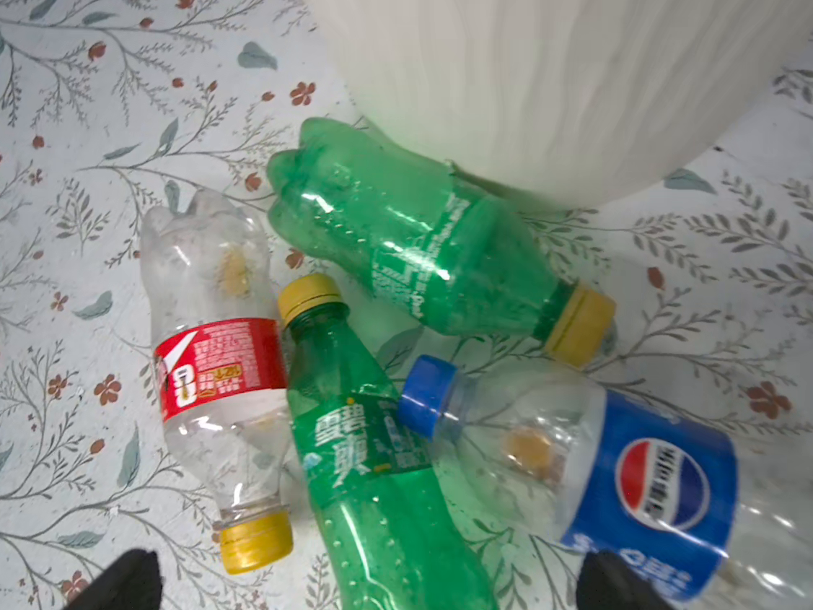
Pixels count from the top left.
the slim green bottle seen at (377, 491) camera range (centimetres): 16.8
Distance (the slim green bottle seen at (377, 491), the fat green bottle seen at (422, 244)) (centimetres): 8.8
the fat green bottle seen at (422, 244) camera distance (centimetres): 19.2
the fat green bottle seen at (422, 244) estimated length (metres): 0.156
